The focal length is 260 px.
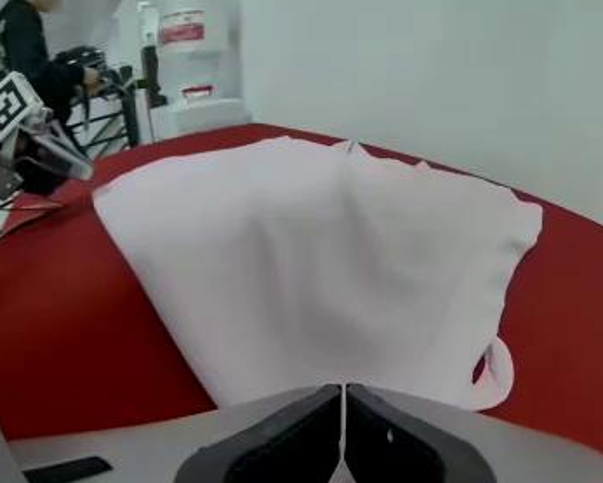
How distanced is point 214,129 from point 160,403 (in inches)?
34.81

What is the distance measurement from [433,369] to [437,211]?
0.204m

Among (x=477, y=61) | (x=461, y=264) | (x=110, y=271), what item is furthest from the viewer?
(x=477, y=61)

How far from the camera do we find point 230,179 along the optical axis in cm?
38.1

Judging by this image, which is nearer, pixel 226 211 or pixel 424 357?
pixel 424 357

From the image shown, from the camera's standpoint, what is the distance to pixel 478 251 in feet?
0.654

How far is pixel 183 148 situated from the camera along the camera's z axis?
0.633 metres

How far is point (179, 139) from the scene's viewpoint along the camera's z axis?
74.0 cm

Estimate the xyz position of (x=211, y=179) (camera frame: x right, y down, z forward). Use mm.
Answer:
(-136, -92, 387)

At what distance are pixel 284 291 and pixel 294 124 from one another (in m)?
0.753

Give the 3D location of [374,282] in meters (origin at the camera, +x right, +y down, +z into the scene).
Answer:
(0.054, 0.030, 0.187)

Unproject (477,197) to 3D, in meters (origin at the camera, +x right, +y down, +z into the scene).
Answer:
(0.239, -0.065, 0.311)

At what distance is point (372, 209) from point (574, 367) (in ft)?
0.791

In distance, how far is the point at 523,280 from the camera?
0.640ft

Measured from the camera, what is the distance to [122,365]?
142mm

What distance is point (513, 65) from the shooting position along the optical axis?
342 mm

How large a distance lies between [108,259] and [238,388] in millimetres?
199

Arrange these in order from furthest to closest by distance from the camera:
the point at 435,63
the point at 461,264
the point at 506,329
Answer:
the point at 435,63 > the point at 461,264 > the point at 506,329

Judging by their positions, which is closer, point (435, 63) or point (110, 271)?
point (110, 271)

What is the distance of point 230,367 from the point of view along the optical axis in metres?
0.140

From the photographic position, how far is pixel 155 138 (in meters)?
0.978

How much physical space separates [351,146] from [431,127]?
18.6 centimetres
